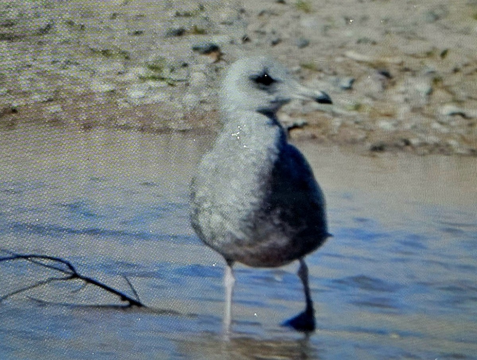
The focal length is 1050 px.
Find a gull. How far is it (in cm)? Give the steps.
Pixel: (259, 182)
Edge pixels: (252, 58), (282, 324)
Span in the image = √((282 − 252)² + (324 − 58)²) = 268 px
Actual span ≈ 39.3 cm
Depth = focal length × actual span / span in the image = 1050 × 39.3 / 268 = 154.0 cm
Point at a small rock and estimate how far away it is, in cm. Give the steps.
Pixel: (206, 47)
Edge pixels: (192, 47), (220, 47)
Span in the image = 220 − 192 = 28 px
Actual span ≈ 4.0 cm
Depth = focal length × actual span / span in the image = 1050 × 4.0 / 28 = 150.0 cm
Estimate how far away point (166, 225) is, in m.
1.553
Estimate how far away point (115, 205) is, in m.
1.541
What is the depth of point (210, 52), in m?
1.513
